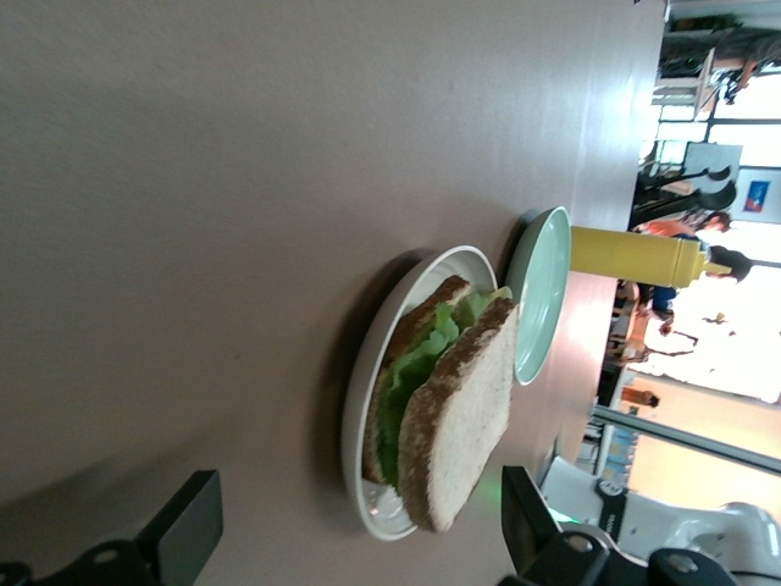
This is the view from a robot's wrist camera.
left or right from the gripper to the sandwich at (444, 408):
Right
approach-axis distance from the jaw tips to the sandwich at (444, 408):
69 millimetres
